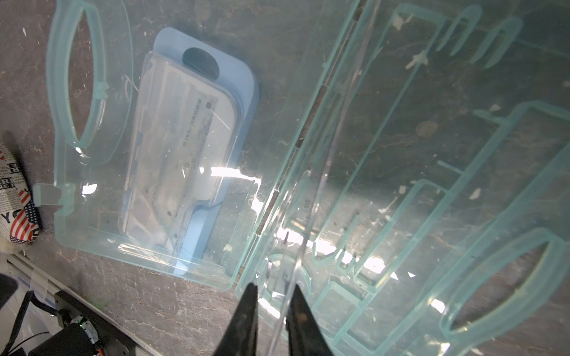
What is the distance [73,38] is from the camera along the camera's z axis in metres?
0.223

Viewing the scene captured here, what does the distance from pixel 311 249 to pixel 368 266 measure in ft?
0.141

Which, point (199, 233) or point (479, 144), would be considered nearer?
point (479, 144)

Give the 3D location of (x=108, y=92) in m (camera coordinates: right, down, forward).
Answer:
(-0.180, -0.087, 0.217)

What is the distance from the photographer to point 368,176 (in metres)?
0.136

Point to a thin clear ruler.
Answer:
(317, 197)

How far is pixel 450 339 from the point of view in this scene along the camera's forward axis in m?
0.136

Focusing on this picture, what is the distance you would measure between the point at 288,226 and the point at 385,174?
0.082 meters

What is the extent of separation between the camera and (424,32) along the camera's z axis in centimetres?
11.2

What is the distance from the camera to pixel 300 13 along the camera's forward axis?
0.133 meters

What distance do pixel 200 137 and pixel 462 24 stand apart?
6.84 inches

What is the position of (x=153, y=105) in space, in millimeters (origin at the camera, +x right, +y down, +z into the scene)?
(-101, -57, 167)

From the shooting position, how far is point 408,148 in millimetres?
125

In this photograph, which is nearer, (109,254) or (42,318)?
(109,254)

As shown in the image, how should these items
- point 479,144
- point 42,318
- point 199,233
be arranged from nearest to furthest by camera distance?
point 479,144, point 199,233, point 42,318

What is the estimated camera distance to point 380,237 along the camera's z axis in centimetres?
14.1

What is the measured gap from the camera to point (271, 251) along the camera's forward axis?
17.7 cm

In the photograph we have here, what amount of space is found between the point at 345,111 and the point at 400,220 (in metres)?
0.078
